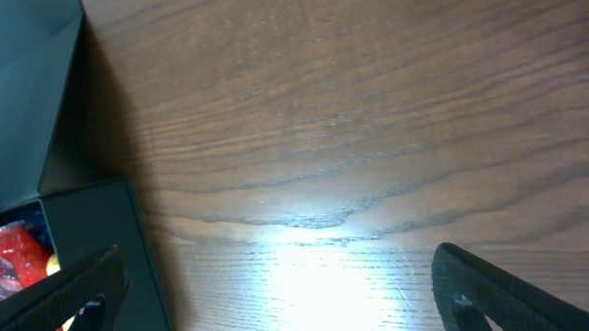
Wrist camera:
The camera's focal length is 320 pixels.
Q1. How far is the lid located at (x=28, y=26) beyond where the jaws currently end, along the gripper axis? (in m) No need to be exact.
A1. About 0.30 m

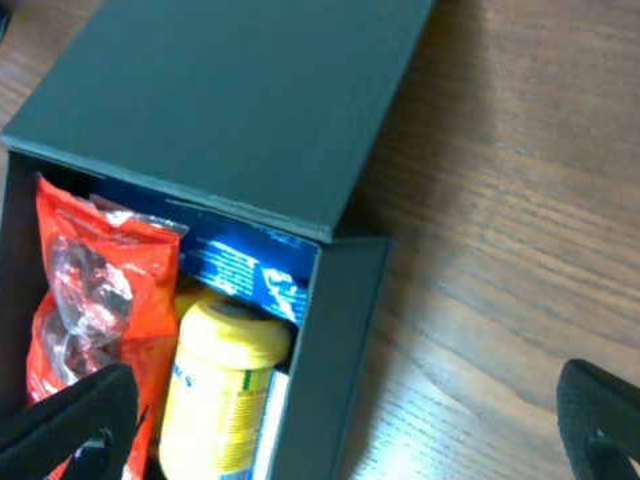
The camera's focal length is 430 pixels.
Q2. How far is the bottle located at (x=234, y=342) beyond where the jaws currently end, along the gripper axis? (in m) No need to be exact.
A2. About 0.10 m

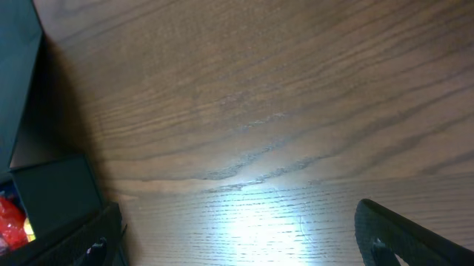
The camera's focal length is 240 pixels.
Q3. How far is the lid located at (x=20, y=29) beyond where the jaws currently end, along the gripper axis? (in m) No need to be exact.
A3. About 0.28 m

